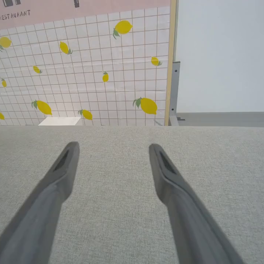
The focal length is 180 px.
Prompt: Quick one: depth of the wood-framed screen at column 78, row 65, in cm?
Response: ~85.2 cm.

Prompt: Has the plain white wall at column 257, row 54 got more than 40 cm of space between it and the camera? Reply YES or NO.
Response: YES.

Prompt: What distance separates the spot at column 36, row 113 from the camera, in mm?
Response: ~1022 mm.

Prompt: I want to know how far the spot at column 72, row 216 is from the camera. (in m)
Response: ~0.225 m.

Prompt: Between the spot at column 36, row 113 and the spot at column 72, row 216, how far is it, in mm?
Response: ~962 mm.

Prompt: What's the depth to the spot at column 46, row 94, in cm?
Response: ~94.9 cm.

